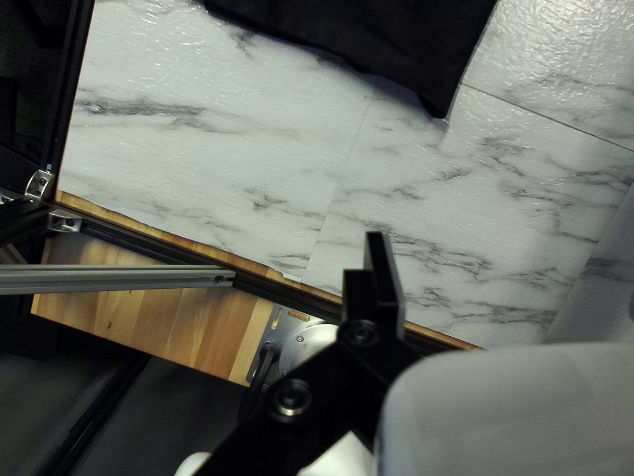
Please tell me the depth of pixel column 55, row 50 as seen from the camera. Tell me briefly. Along the camera's viewing axis, pixel column 55, row 50 is 135.5 centimeters out.
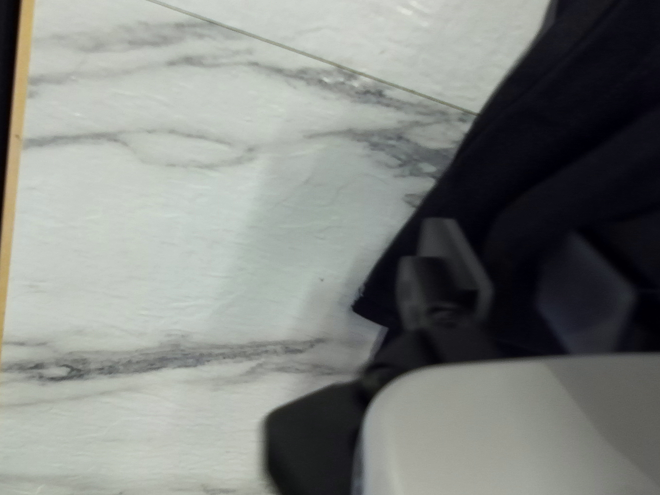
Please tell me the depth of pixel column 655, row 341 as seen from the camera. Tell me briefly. Along the camera's viewing axis, pixel column 655, row 341 is 11.9 centimeters out.
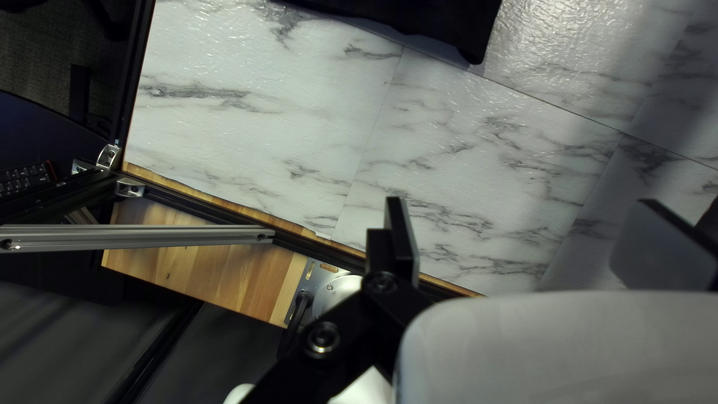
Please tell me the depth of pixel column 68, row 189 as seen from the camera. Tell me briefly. Along the camera's viewing axis, pixel column 68, row 189 is 46.2 centimeters out.
